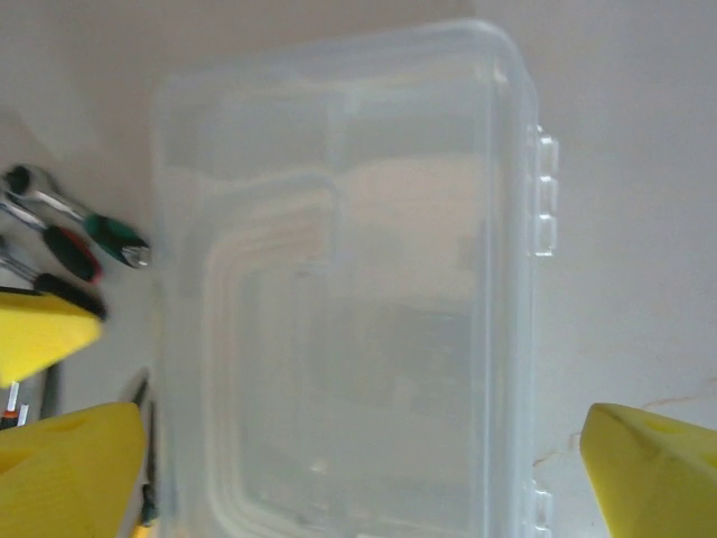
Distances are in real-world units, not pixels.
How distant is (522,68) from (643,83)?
0.201 feet

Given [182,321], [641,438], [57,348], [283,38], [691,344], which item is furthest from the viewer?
[182,321]

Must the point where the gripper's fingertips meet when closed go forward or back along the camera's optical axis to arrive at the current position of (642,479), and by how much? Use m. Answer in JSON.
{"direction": "back", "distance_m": 0.018}

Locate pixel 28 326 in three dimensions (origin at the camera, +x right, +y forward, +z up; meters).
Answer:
(-0.182, 0.242, -0.032)

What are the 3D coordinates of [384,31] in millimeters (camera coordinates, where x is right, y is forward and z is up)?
(17, 268, 145)

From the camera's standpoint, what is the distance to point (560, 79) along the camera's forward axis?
0.783 ft

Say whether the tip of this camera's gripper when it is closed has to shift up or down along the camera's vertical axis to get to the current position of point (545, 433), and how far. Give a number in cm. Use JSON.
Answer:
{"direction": "down", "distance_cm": 5.9}

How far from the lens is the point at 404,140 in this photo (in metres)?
0.265

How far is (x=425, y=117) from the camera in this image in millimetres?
261

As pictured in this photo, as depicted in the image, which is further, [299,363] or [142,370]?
[142,370]

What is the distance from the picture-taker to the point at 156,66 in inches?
12.60

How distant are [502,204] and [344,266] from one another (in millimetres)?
102

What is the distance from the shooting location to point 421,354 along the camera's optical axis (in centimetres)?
26.7

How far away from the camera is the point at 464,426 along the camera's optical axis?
0.854ft

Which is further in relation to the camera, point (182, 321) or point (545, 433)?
point (182, 321)

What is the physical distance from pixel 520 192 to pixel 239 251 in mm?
185

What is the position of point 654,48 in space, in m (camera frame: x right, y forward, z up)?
(0.154, 0.225, 0.114)

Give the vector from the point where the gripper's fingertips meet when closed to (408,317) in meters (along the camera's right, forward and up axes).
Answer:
(0.030, 0.175, 0.004)

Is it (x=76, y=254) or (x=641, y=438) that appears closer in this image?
(x=641, y=438)

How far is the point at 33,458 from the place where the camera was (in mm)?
68

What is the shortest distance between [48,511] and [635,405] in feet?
0.850

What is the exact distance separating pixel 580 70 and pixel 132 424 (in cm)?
26.2

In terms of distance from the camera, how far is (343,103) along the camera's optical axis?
0.277m

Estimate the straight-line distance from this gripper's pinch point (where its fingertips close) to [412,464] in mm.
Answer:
200

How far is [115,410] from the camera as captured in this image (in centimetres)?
8.6

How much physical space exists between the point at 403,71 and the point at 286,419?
236 millimetres

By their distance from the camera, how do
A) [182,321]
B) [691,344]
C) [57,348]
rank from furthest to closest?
[182,321]
[57,348]
[691,344]
